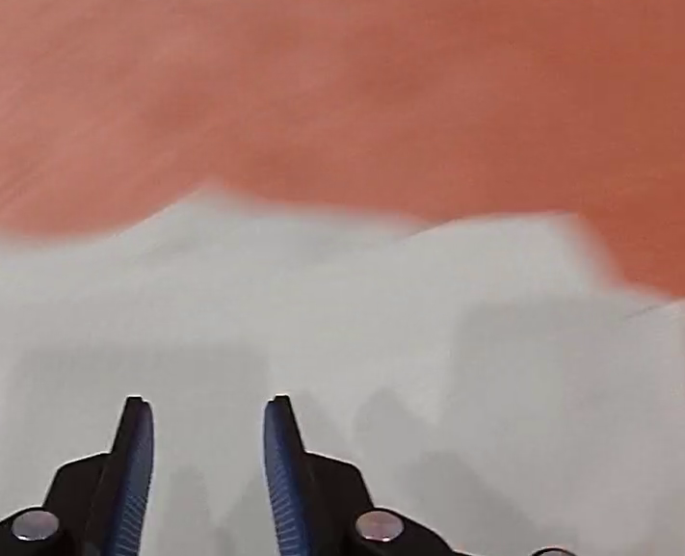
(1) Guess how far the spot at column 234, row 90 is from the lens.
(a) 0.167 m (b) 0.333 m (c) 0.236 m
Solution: (b)
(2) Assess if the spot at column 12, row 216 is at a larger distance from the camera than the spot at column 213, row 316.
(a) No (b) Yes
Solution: (b)
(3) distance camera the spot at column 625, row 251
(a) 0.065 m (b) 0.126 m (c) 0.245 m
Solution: (c)
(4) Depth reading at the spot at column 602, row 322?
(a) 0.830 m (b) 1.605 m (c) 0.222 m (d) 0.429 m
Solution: (c)
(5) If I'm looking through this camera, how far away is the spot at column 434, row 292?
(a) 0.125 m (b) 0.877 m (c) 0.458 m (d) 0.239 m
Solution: (d)
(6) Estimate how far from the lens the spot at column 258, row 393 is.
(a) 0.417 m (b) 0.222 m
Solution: (b)
